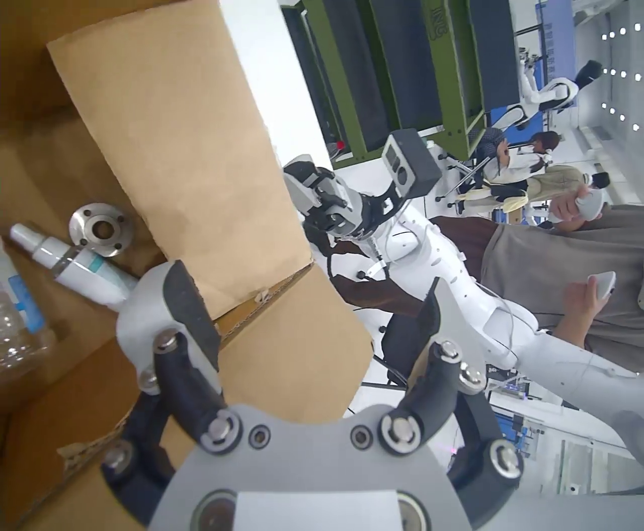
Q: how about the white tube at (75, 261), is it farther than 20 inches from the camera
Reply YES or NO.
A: NO
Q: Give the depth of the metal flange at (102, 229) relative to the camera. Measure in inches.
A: Around 9.4 inches.
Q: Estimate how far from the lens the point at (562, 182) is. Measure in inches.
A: Around 100.6 inches.
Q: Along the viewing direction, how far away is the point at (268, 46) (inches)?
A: The point at (268, 46) sits about 15.1 inches away.
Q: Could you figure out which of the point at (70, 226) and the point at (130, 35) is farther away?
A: The point at (70, 226).
